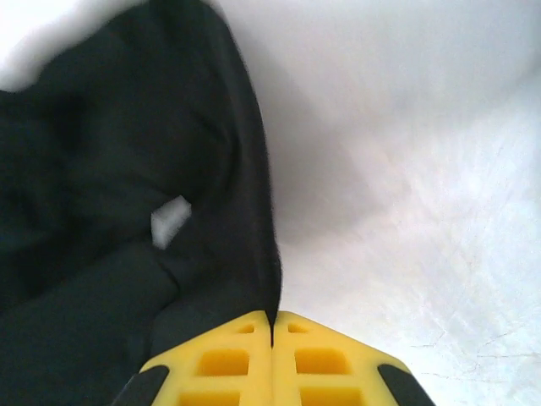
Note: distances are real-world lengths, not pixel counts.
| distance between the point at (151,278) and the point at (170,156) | 0.10m. |
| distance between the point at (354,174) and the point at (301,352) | 0.16m. |
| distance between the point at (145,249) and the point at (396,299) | 0.19m. |
